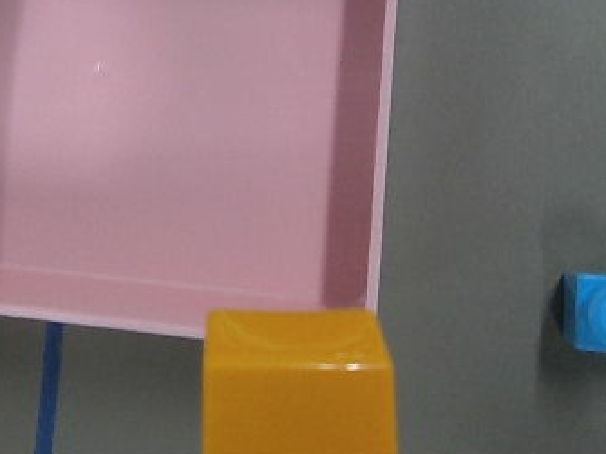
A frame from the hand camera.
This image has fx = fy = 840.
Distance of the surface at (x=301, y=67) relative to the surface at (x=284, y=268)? The segment joining the surface at (x=284, y=268) and the surface at (x=301, y=67) has a length of 10.3 cm.
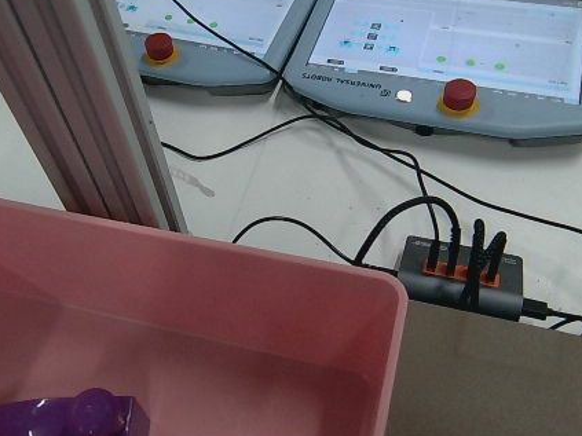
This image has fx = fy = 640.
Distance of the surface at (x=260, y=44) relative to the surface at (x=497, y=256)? The segment joining the surface at (x=497, y=256) and the surface at (x=260, y=44) has a length of 34.6 cm.
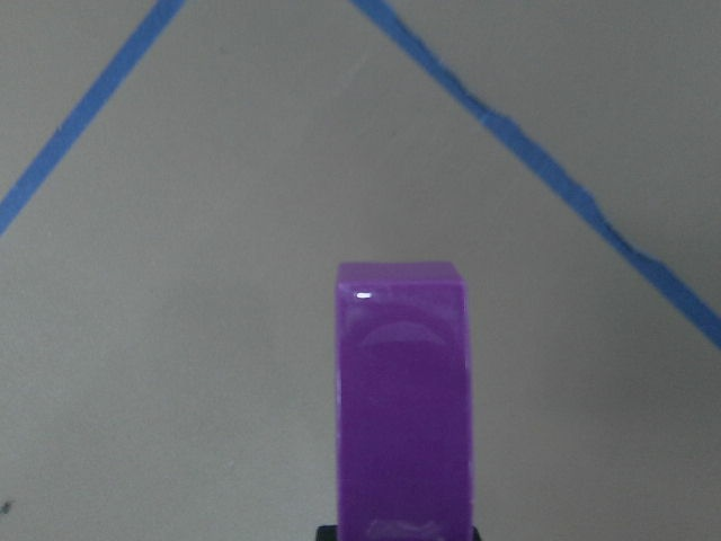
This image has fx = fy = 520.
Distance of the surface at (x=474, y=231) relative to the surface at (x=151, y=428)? The segment joining the surface at (x=151, y=428) and the surface at (x=474, y=231) has a length of 17.9 cm.
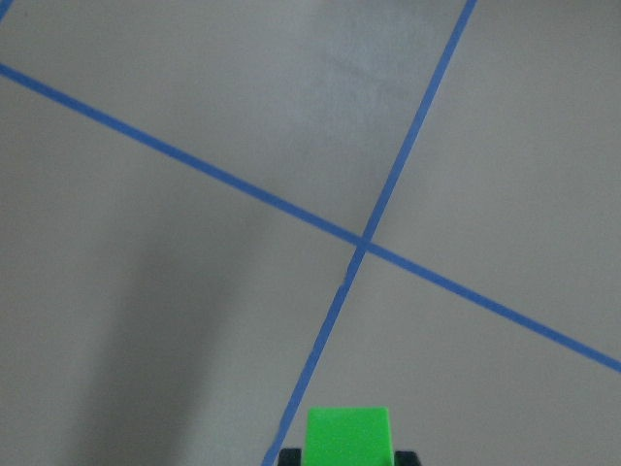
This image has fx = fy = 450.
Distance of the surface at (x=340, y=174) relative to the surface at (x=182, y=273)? The segment joining the surface at (x=182, y=273) and the surface at (x=340, y=174) has a length of 17.7 cm.
